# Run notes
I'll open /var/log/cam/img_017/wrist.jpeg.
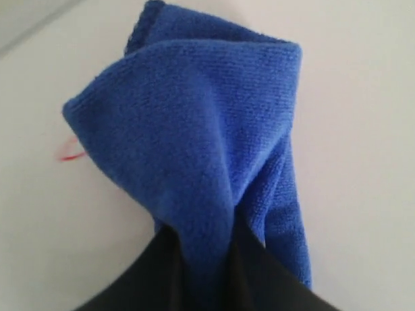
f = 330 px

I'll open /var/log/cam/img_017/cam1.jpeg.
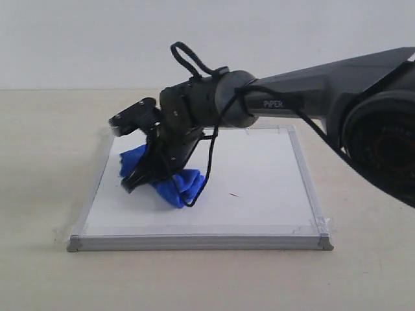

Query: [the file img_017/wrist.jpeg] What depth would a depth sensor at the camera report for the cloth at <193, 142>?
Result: About 3.7 inches.
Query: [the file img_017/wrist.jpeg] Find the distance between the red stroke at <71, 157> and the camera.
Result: About 5.3 inches.
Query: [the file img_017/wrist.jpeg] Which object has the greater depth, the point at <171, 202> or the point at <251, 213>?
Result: The point at <251, 213>.
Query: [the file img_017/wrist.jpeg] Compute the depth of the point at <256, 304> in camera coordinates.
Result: About 2.5 inches.
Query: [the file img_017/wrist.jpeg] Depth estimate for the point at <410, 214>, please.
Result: About 5.3 inches.
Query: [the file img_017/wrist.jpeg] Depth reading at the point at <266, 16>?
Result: About 5.6 inches.
